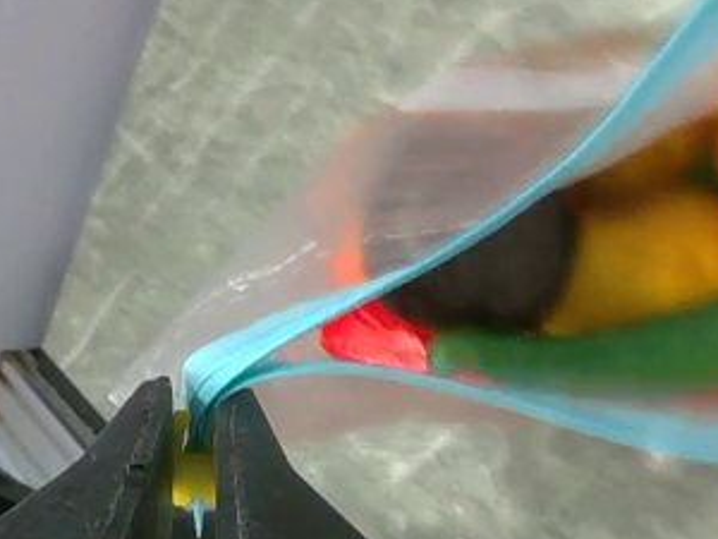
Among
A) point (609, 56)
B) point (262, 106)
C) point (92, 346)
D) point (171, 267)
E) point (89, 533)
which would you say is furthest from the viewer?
point (92, 346)

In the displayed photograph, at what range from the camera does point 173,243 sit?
23.41 inches

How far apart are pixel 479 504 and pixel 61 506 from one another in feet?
1.266

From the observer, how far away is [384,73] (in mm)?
496

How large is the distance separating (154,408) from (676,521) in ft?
1.069

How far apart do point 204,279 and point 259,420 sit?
1.511ft

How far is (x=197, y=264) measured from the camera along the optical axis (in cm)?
58.1

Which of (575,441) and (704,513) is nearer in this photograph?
(704,513)

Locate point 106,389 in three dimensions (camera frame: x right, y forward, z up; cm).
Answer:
(-17.6, 63.6, -8.3)

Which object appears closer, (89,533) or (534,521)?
(89,533)

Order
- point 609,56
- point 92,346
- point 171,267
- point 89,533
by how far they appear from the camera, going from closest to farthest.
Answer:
1. point 89,533
2. point 609,56
3. point 171,267
4. point 92,346

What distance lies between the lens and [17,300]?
26.89 inches

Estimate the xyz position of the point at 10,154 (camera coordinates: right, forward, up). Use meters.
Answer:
(-0.238, 0.619, 0.079)

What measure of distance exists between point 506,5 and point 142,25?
0.278 meters

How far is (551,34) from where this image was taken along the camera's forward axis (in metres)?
0.438

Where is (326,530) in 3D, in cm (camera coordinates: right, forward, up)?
(-0.3, 8.7, -2.4)

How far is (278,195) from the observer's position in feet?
1.768

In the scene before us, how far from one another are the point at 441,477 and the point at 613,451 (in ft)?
0.292

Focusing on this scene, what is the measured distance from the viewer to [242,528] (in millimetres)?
86

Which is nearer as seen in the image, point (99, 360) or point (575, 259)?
point (575, 259)

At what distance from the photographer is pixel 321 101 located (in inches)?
20.52

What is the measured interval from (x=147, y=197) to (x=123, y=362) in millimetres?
114

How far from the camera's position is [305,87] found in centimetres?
52.9
